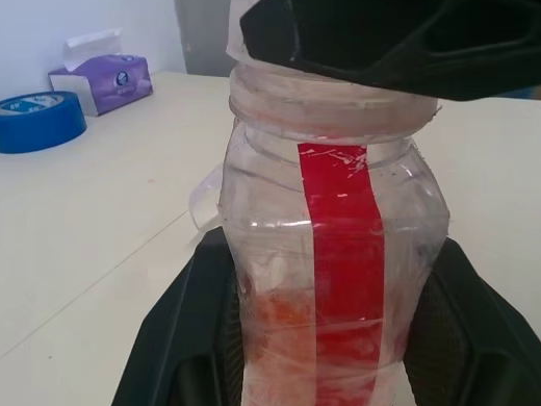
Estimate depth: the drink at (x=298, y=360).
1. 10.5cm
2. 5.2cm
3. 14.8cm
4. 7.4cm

4.

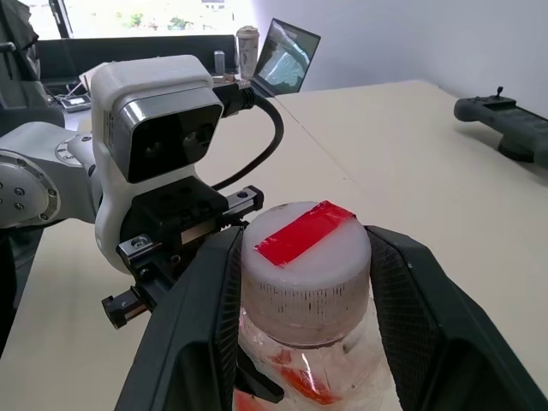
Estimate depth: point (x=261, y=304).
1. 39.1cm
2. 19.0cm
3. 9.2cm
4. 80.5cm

3.

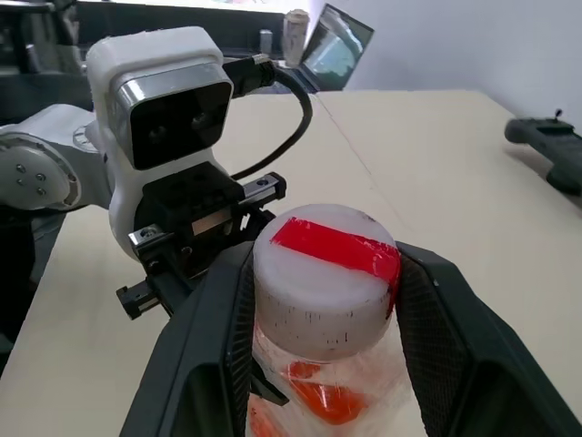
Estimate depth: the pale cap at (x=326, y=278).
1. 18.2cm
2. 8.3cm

2.

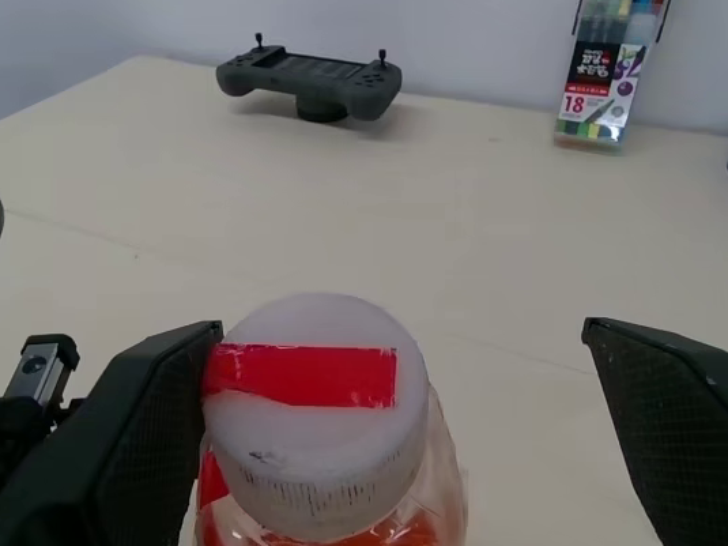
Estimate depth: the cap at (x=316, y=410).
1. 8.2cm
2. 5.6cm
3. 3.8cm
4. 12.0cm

1.

